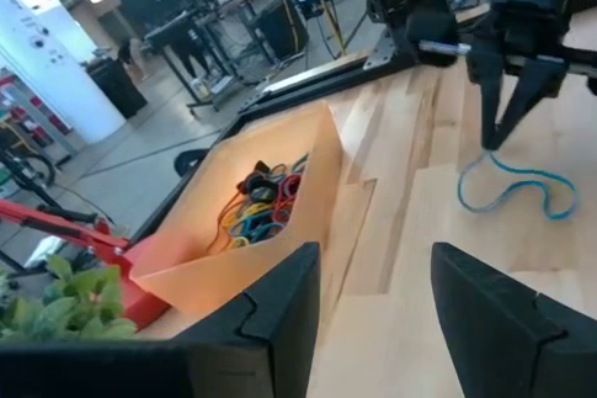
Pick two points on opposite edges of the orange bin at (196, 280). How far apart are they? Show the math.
Real size ≈ 26.3 cm
Edges: (132, 275), (341, 155)
Size in pixels = √((341 − 132)² + (275 − 155)²) = 241 px
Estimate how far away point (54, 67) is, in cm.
454.0
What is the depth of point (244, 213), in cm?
47.6
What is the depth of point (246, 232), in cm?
43.8
